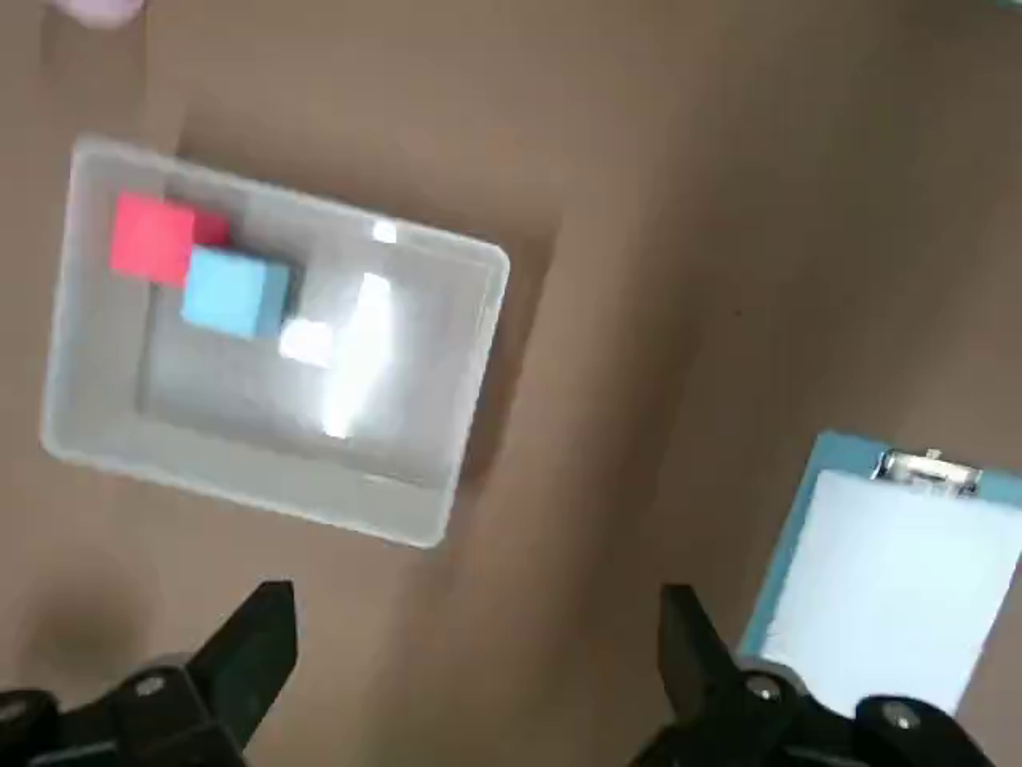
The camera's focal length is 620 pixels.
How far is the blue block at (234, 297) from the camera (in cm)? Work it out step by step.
True size ≈ 6.5 cm
Opposite edges: (227, 333), (243, 254)
Size in the image = √((243 - 227)² + (333 - 254)²) = 81 px
Distance from the camera = focal length × true size / size in the image = 620 × 6.5 / 81 = 49.8 cm
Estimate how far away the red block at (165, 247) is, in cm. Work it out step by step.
True size ≈ 6.4 cm
Opposite edges: (158, 281), (176, 203)
Size in the image = √((176 - 158)² + (281 - 203)²) = 80 px
Distance from the camera = focal length × true size / size in the image = 620 × 6.4 / 80 = 49.6 cm
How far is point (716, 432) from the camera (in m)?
0.578
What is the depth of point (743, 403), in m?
0.573
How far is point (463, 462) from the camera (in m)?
0.586
